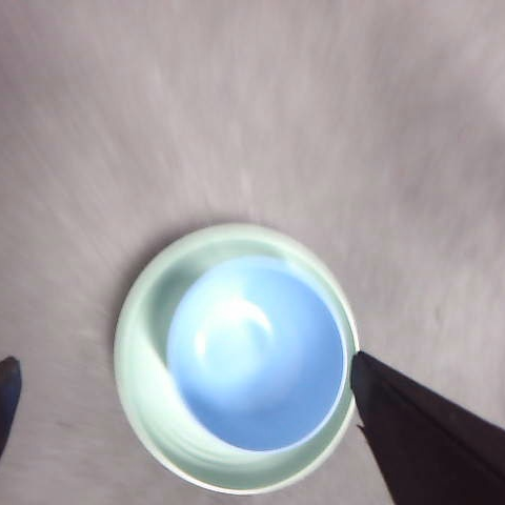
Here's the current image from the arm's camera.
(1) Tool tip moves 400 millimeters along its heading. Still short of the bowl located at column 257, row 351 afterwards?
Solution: Nope
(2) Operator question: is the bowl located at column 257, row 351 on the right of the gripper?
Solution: Yep
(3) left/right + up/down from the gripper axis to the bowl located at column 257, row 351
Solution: Right: 57 millimeters / down: 146 millimeters
